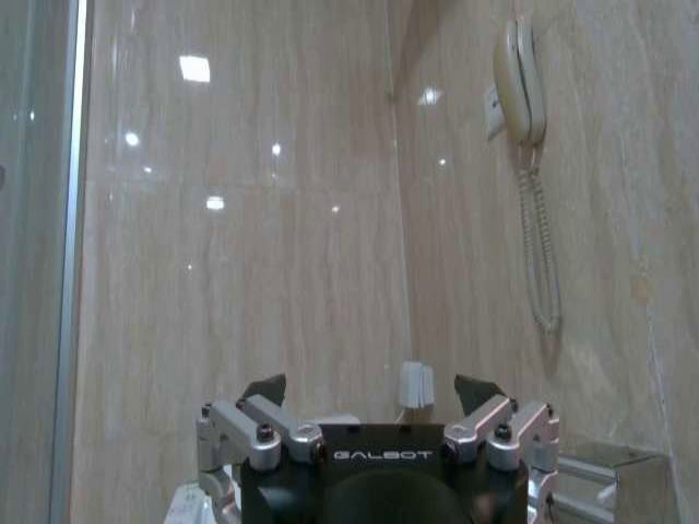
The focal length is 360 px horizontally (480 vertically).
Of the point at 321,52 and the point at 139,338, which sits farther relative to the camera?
the point at 321,52

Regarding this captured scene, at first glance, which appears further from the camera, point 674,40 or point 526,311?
point 526,311

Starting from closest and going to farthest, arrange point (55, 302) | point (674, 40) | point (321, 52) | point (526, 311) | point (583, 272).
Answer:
point (674, 40) < point (583, 272) < point (526, 311) < point (55, 302) < point (321, 52)

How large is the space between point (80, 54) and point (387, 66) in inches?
42.06

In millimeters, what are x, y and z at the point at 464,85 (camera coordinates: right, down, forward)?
(314, -383, 998)

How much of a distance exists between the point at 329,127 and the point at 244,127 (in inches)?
12.37

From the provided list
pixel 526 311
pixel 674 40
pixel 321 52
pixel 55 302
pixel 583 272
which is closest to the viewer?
pixel 674 40

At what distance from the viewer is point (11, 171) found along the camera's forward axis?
103.5 centimetres

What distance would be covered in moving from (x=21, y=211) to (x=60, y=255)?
151mm

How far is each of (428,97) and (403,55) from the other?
0.885ft

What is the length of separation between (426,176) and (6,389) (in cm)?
129.9

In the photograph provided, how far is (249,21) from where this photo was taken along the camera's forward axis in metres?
1.32

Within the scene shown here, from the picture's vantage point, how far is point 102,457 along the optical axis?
980 mm

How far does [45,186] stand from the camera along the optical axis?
41.37 inches

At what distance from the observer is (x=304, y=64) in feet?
4.48

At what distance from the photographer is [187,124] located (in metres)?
1.20

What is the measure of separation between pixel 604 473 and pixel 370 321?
84.1cm

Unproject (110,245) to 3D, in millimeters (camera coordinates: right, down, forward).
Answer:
(-744, -49, 1078)

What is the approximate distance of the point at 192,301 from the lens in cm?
112.1

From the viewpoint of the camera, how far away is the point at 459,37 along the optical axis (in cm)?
102.1

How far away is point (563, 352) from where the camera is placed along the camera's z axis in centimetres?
69.0

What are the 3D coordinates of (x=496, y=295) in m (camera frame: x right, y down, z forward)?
(0.354, 0.054, 0.875)
